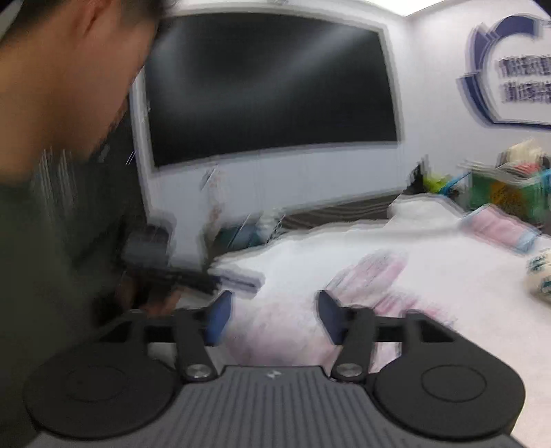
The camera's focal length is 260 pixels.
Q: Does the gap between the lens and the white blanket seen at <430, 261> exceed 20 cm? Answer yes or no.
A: yes
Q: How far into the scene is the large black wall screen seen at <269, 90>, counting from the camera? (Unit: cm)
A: 191.2 cm
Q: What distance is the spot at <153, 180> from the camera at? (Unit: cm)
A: 182.9 cm
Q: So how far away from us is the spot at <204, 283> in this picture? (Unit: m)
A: 0.333 m
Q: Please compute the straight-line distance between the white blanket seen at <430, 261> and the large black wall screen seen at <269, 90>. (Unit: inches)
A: 78.5 in
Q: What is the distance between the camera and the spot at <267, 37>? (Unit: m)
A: 1.773 m
